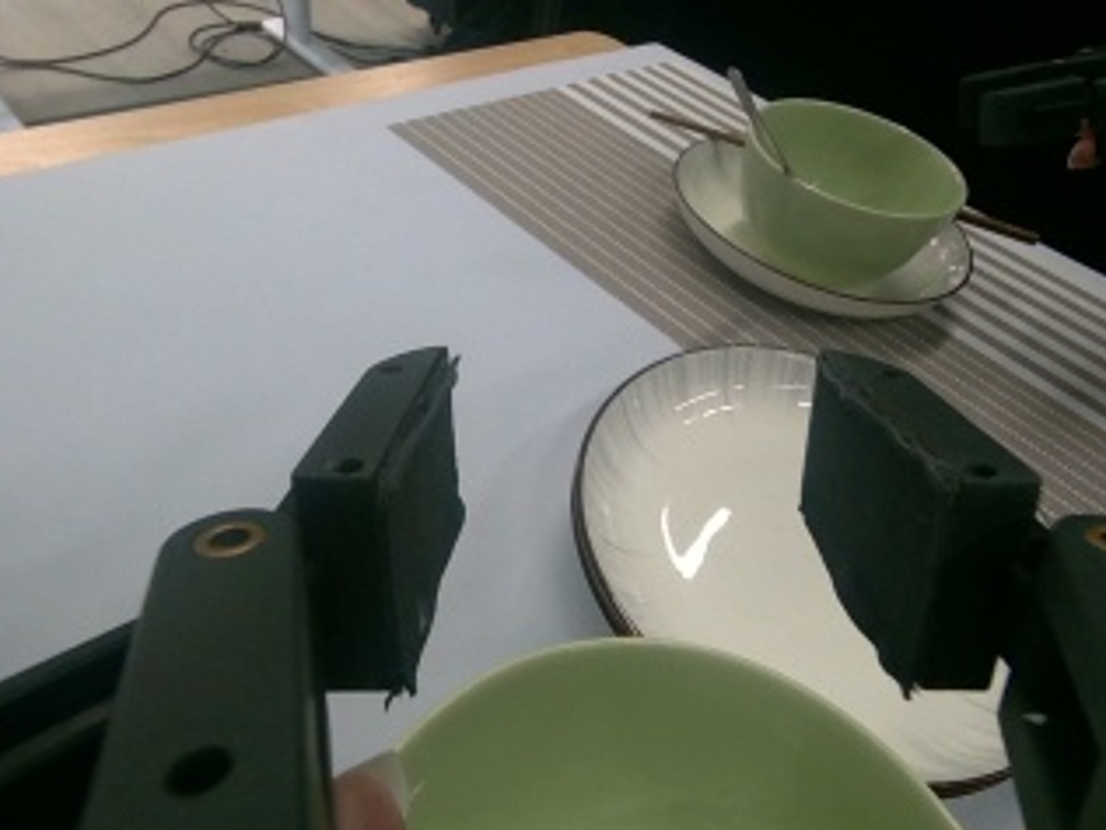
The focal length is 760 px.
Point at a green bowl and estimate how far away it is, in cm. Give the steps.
Position in the image: (628, 740)
Endpoints: (407, 738), (873, 738)
Size in pixels = 873 - 407 = 466 px
Real size ≈ 9.5 cm
Depth = focal length * real size / size in pixels = 760 * 9.5 / 466 = 15.5 cm
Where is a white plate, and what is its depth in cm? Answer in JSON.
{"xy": [890, 295], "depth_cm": 41.3}
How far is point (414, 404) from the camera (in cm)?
9.3
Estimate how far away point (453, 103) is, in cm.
52.2
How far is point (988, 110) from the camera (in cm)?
33.8
